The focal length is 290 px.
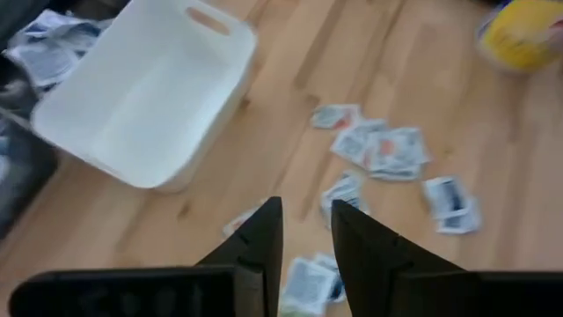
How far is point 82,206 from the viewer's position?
32.3 centimetres

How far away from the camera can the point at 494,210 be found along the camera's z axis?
0.393m

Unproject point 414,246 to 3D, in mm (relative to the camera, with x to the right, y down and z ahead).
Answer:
(31, 20, 68)

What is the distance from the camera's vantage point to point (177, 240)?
325mm

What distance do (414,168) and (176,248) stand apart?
0.324 meters

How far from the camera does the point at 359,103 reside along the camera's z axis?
41.8 cm

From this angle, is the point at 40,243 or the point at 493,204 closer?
the point at 40,243

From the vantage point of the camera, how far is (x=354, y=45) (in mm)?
453

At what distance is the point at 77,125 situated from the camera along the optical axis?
296 millimetres

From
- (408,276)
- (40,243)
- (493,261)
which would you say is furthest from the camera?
(493,261)

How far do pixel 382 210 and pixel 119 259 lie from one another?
1.043ft

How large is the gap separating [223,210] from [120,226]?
0.378ft

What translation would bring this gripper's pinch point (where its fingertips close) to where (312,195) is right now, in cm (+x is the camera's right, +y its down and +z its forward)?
(2.6, 2.5, 25.4)

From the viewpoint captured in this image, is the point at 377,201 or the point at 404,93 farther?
the point at 404,93

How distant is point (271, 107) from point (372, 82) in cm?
16.4

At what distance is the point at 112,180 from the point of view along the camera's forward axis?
33.7 cm

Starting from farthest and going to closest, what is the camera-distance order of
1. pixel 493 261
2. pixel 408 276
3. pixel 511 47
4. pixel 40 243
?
pixel 511 47 → pixel 493 261 → pixel 40 243 → pixel 408 276

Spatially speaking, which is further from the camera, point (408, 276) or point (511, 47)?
point (511, 47)

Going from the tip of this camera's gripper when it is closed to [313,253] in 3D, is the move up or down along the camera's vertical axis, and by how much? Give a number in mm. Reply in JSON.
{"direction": "down", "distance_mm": 90}

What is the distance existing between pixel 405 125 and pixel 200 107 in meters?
0.294

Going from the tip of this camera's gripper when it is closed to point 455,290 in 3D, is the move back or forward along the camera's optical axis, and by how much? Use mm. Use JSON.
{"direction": "back", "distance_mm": 68}

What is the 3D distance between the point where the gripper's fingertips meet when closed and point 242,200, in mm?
249

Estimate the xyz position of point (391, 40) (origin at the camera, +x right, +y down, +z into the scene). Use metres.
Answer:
(0.177, -0.199, 0.467)

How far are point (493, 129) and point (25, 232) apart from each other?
63.5 cm

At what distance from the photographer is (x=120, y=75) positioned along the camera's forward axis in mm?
333

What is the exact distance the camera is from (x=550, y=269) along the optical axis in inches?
14.77

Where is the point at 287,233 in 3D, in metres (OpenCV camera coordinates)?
(0.004, 0.087, 0.344)
